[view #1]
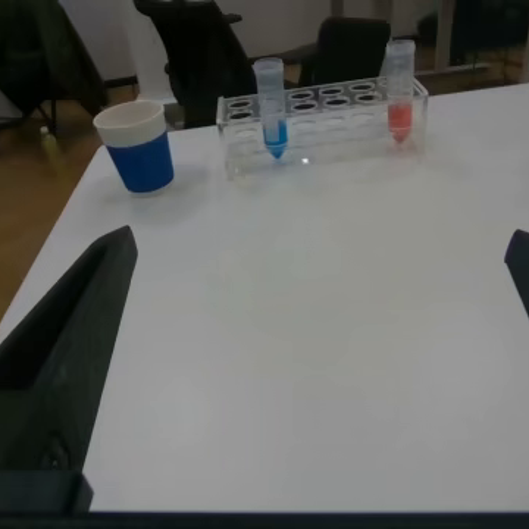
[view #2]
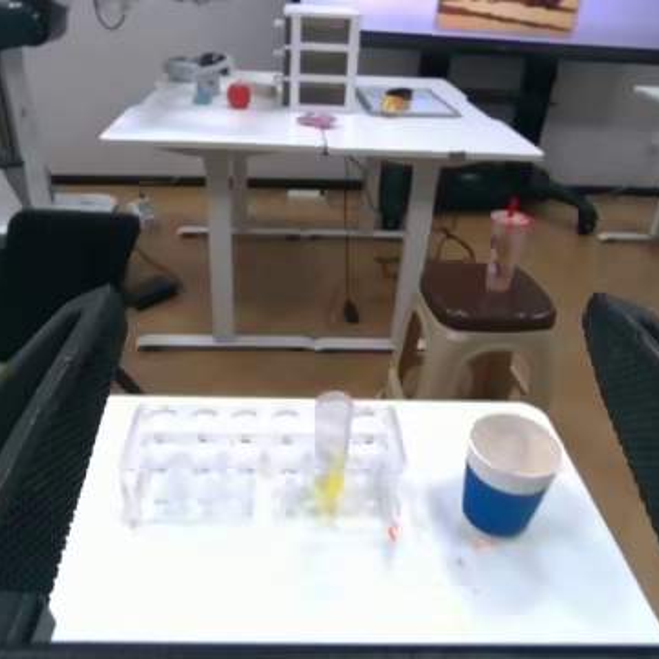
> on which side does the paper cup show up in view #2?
right
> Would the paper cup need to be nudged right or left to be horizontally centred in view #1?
right
